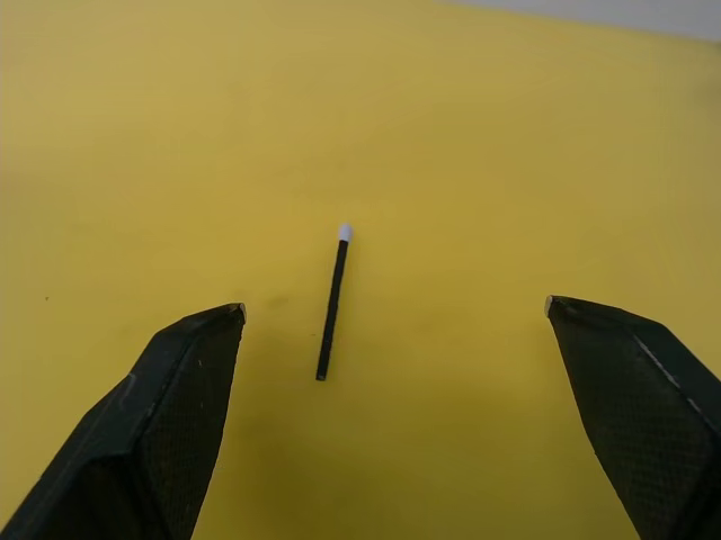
Estimate depth: the point at (649, 406). Report lengths in centimeters. Number only.
Answer:
6.7
What depth would a depth sensor at the camera report for the point at (417, 307)? Report lengths in centimeters. Number only.
Answer:
12.5
I need to know: is the point at (669, 485) nearer the camera than the match at pixel (334, 303) is? Write 1 for yes and 0 for no.
Answer:
1
What depth does the camera see the point at (217, 341) at? Report lengths in centimeters. Number only.
Answer:
8.4
how far away is the point at (353, 241) from the camera in this shot
Report lengths in centimeters. Number only.
Answer:
14.0
